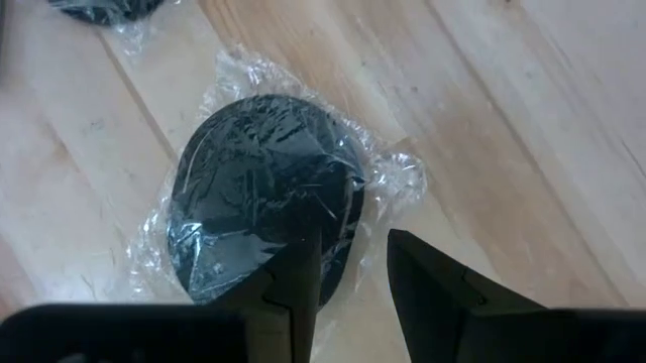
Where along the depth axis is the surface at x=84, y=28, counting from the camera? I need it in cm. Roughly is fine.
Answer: About 14 cm
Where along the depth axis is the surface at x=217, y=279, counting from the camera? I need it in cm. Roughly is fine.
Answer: About 13 cm
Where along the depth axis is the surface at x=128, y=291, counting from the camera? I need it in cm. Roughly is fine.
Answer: About 15 cm
